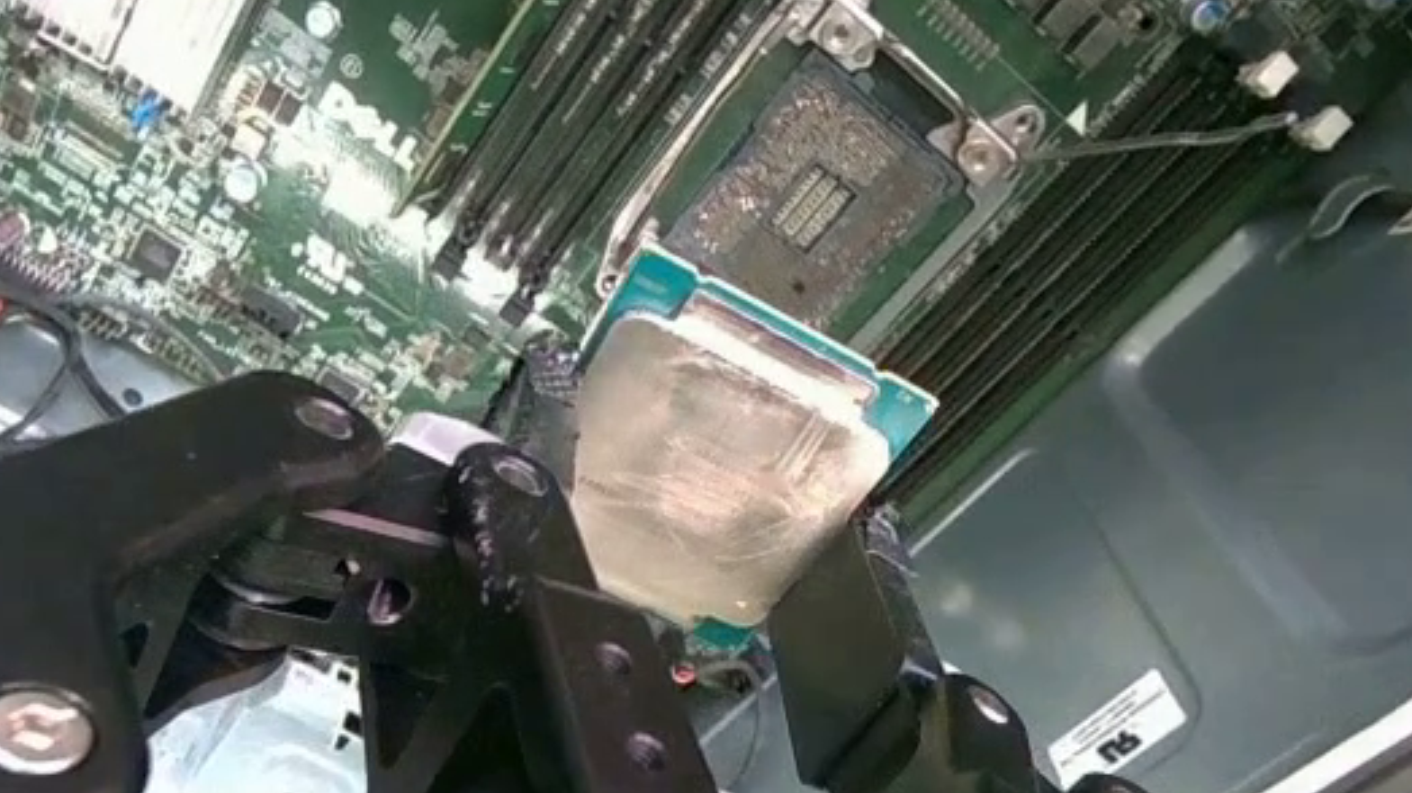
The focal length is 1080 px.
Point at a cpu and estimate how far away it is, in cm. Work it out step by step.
Position in the image: (724, 465)
Edges: (577, 387), (839, 527)
Span in the image = sqrt((839 - 577)^2 + (527 - 387)^2) = 297 px
Real span ≈ 4.2 cm
Distance = focal length * real span / span in the image = 1080 * 4.2 / 297 = 15.3 cm
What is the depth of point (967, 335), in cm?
28.8
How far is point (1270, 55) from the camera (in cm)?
23.4
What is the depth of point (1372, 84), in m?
0.252
